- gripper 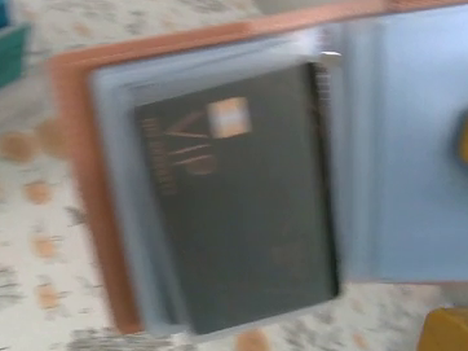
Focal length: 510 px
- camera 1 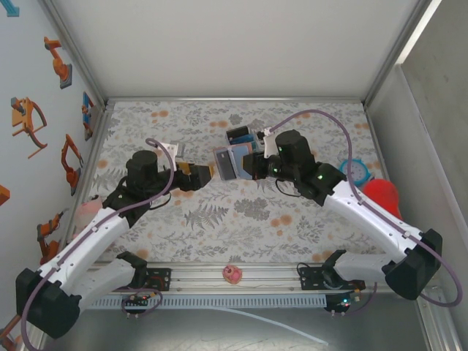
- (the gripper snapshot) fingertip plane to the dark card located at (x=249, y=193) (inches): 2.4
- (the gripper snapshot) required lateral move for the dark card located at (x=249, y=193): right
